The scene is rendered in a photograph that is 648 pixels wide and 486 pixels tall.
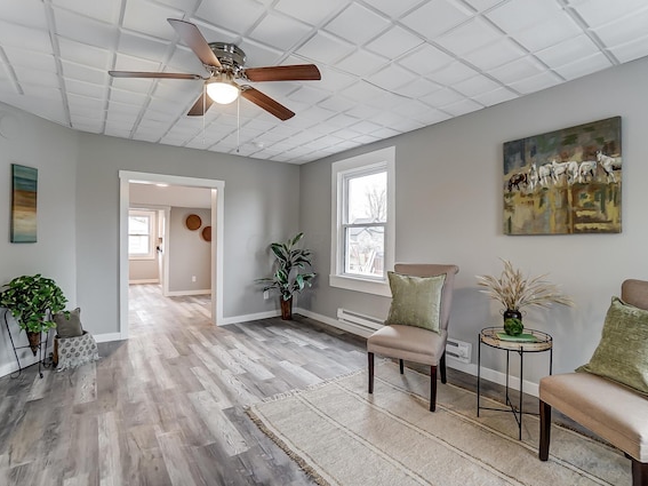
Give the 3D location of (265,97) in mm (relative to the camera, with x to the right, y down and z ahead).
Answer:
(-409, -1013, 2379)

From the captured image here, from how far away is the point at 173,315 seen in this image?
18.6 ft

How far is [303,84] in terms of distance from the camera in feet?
8.72

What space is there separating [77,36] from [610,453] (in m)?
4.01

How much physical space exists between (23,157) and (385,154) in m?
3.76

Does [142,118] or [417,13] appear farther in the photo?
[142,118]

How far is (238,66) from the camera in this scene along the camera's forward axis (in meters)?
2.23

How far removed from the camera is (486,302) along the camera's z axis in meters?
3.17

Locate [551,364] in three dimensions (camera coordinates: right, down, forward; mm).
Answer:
(1675, 893, 2559)

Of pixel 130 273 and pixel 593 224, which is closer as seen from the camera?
pixel 593 224

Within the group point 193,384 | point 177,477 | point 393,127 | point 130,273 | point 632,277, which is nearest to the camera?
point 177,477

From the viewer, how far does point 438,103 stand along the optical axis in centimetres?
306

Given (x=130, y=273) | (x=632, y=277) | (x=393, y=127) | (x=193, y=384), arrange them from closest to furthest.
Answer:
1. (x=632, y=277)
2. (x=193, y=384)
3. (x=393, y=127)
4. (x=130, y=273)

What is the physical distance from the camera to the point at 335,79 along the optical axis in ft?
8.57

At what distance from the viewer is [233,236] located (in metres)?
5.10

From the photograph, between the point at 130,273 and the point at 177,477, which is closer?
the point at 177,477

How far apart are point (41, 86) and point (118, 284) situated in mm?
2331

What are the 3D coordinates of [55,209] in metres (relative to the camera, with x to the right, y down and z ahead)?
(-2.91, -0.36, 3.65)

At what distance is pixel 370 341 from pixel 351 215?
7.72ft

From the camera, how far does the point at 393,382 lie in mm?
3044

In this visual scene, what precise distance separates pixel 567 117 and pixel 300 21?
2158mm

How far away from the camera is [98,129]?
3839mm

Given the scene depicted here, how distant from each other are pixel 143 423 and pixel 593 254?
342 cm
